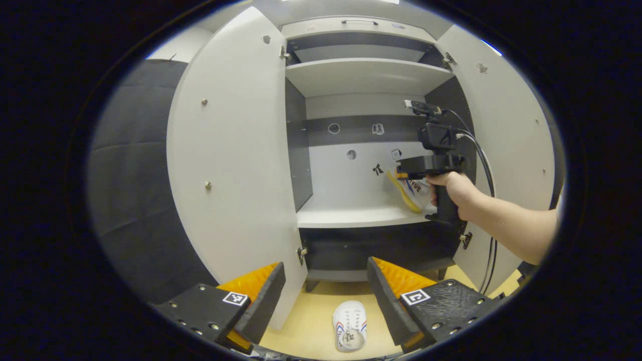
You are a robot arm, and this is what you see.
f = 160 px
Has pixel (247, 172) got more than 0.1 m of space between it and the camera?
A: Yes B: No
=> A
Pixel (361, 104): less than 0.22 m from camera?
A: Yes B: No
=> B
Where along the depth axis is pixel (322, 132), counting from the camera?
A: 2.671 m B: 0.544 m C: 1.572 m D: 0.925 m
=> B
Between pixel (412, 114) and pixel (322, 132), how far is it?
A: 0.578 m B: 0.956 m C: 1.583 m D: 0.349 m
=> D
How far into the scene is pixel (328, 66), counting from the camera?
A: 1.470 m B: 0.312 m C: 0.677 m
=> B
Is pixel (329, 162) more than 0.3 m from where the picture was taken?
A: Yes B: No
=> A
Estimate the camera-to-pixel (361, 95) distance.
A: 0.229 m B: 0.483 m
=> B
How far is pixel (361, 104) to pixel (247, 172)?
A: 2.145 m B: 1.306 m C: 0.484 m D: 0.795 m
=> C
